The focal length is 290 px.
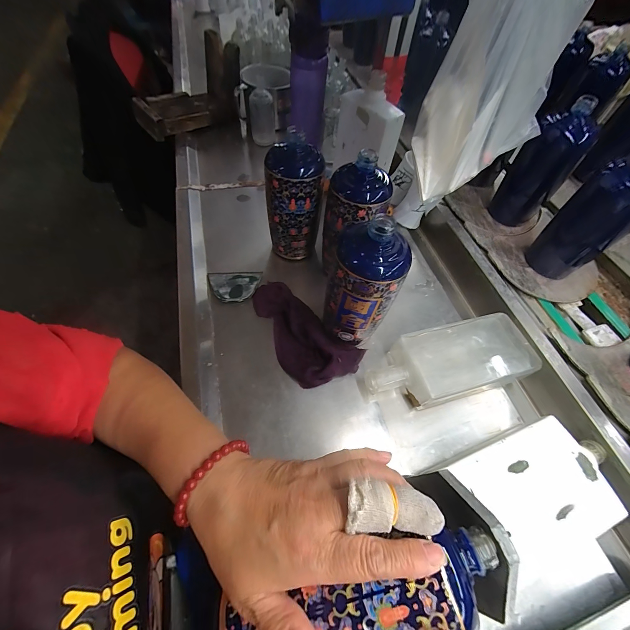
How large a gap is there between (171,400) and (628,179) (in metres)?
0.59

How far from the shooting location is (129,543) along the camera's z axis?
0.22m

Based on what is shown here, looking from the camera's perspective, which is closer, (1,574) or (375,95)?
(1,574)

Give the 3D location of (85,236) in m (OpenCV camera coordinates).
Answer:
(-1.103, -0.378, 1.386)

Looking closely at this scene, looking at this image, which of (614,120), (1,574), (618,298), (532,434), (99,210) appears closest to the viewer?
(1,574)

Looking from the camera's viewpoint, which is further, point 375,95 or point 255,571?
point 375,95

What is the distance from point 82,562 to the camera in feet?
0.62

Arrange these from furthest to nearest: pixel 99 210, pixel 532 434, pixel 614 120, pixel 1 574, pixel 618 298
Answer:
pixel 99 210
pixel 614 120
pixel 618 298
pixel 532 434
pixel 1 574

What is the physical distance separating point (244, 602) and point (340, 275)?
0.836ft

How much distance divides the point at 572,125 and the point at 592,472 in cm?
45.8

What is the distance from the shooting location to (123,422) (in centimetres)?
25.3

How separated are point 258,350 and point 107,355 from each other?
0.562 feet

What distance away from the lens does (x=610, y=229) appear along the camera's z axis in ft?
1.29

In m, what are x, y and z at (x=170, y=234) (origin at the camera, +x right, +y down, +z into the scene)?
(-0.620, -0.343, 1.238)

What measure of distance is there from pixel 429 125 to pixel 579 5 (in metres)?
0.14

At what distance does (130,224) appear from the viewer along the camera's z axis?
4.149 ft

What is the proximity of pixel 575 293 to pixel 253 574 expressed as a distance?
56.7 centimetres

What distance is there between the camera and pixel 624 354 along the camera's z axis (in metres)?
0.41

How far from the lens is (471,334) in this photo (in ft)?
1.26

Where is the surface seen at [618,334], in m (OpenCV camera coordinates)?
(0.454, 0.028, 0.431)

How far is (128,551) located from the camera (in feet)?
0.71

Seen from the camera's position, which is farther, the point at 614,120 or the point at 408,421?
the point at 614,120

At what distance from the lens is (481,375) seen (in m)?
0.36
